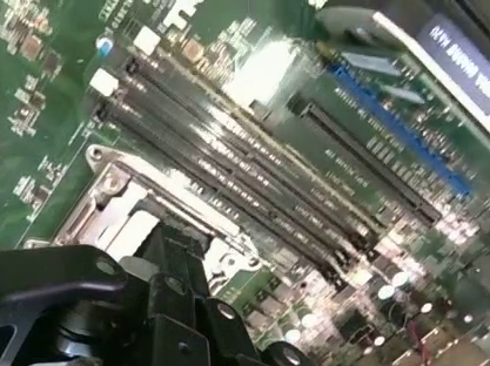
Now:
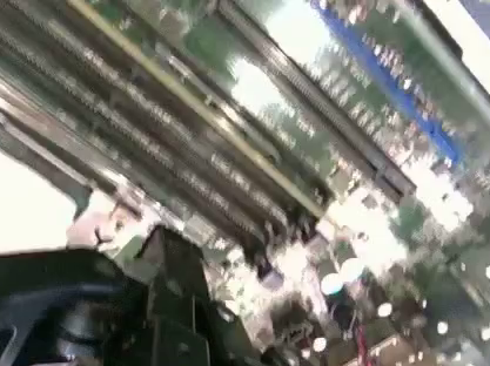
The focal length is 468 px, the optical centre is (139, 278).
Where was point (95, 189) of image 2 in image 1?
[215, 236]
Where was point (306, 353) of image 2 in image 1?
[368, 348]
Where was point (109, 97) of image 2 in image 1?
[231, 172]
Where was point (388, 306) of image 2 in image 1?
[429, 305]
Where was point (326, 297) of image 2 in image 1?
[383, 302]
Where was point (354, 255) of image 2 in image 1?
[399, 269]
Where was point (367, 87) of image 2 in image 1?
[401, 151]
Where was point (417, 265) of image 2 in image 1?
[443, 272]
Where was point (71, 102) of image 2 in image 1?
[200, 176]
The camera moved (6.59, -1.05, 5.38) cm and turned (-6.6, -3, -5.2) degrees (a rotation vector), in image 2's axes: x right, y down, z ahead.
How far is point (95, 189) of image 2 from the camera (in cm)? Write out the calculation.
In image 1: (215, 236)
Lens distortion: small
Corrected for the turn = (215, 236) rotated by (6.6, 3, 5.2) degrees = (248, 189)
Shift in x = 248 − 95 = 153 px
Pixels from centre = 248 − 139 = 109 px
Depth = (focal length × move right − pixels from centre × move ahead) ÷ shift = (468 × 6.59 − 109 × 5.38) ÷ 153 = (3084.12 − 586.42) ÷ 153 = 2497.7 ÷ 153 = 16.3 cm
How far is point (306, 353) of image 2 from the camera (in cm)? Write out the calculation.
In image 1: (368, 348)
Lens distortion: small
Corrected for the turn = (368, 348) rotated by (6.6, 3, 5.2) degrees = (391, 317)
Shift in x = 391 − 306 = 85 px
Pixels from centre = 391 − 139 = 252 px
Depth = (focal length × move right − pixels from centre × move ahead) ÷ shift = (468 × 6.59 − 252 × 5.38) ÷ 85 = (3084.12 − 1355.76) ÷ 85 = 1728.36 ÷ 85 = 20.3 cm
